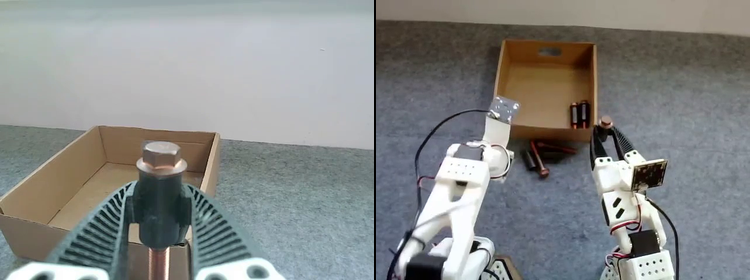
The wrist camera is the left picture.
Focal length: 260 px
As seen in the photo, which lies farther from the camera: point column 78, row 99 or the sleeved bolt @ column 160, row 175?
point column 78, row 99
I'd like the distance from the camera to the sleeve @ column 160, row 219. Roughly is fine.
11 centimeters
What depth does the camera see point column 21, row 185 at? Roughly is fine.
26 centimeters
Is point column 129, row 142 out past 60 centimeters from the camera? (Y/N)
N
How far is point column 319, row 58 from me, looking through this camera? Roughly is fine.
37 centimeters
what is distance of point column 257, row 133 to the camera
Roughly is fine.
45 centimeters
